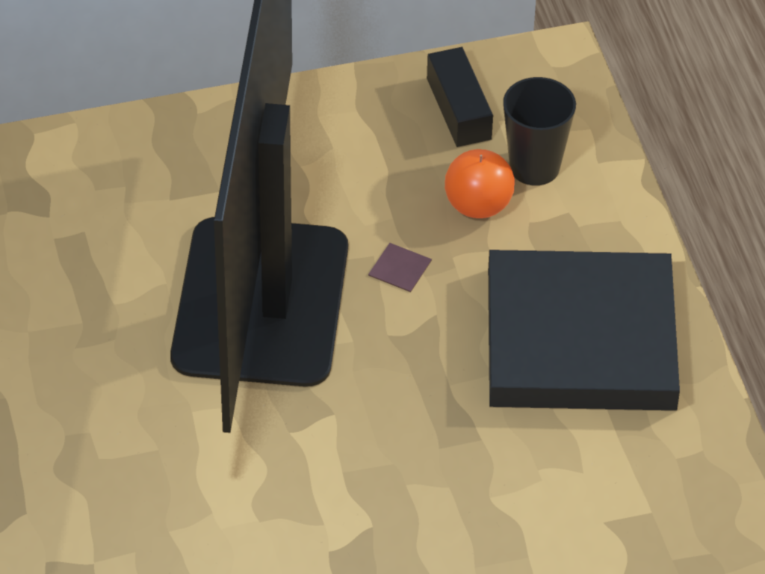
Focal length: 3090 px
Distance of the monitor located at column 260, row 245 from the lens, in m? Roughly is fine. 3.2
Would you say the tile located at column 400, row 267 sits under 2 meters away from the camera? no
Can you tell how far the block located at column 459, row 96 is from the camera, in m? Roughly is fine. 3.4
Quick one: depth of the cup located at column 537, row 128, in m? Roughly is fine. 3.3
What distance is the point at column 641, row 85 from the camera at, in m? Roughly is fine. 4.4
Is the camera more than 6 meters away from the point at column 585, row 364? no
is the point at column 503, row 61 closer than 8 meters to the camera yes
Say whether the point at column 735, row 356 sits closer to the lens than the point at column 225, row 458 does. no
